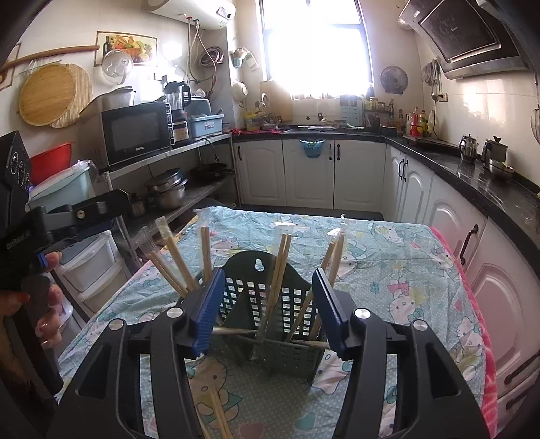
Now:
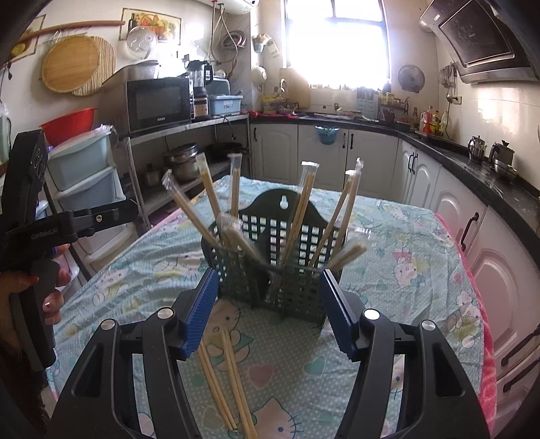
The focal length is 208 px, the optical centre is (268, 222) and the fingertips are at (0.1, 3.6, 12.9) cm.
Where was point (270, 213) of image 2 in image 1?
[246, 276]
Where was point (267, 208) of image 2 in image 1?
[242, 270]
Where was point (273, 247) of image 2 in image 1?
[254, 306]
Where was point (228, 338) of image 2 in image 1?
[217, 397]
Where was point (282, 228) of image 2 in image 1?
[261, 290]
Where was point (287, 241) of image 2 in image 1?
[267, 302]
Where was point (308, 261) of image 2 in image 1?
[293, 319]
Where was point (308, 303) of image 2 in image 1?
[297, 358]
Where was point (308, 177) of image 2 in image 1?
[284, 236]
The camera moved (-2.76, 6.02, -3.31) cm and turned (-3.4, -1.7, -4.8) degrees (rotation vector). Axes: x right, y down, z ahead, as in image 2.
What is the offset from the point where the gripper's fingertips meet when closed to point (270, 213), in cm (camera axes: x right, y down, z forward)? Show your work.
Same point in image 1: (246, 276)
Lens distortion: small
With the camera's turn undone = (246, 276) rotated by (3.4, 1.7, 4.8) degrees = (249, 261)
Shift in y = 261 - 213 = 48 px
Pixels from centre = 261 - 222 = 39 px
Depth = (focal length * move down - pixels from centre * move ahead) / shift = (208 * 6.02 - 39 * (-3.31)) / 48 = (1252.16 - (-129.09)) / 48 = 1381.25 / 48 = 28.8 cm
Right of the camera = (x - centre x) * depth / focal length = (270 - 268) * 28.8 / 208 = 0.3 cm
Down from the camera = (y - centre y) * depth / focal length = (213 - 222) * 28.8 / 208 = -1.2 cm
From the fingertips = (right, down, depth) - fingertips = (0.3, -1.2, 28.8) - (0.1, 3.6, 12.9) = (0.2, -4.8, 15.9) cm
Between the fingers? no
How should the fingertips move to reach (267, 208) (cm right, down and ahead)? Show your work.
Same point in image 1: (242, 270)
Lens distortion: small
With the camera's turn undone = (242, 270) rotated by (3.4, 1.7, 4.8) degrees = (245, 255)
Shift in y = 255 - 208 = 47 px
Pixels from centre = 255 - 222 = 33 px
Depth = (focal length * move down - pixels from centre * move ahead) / shift = (208 * 6.02 - 33 * (-3.31)) / 47 = (1252.16 - (-109.23)) / 47 = 1361.39 / 47 = 29.0 cm
Right of the camera = (x - centre x) * depth / focal length = (267 - 268) * 29.0 / 208 = -0.1 cm
Down from the camera = (y - centre y) * depth / focal length = (208 - 222) * 29.0 / 208 = -2.0 cm
From the fingertips = (right, down, depth) - fingertips = (-0.1, -2.0, 29.0) - (0.1, 3.6, 12.9) = (-0.2, -5.6, 16.1) cm
Between the fingers? no
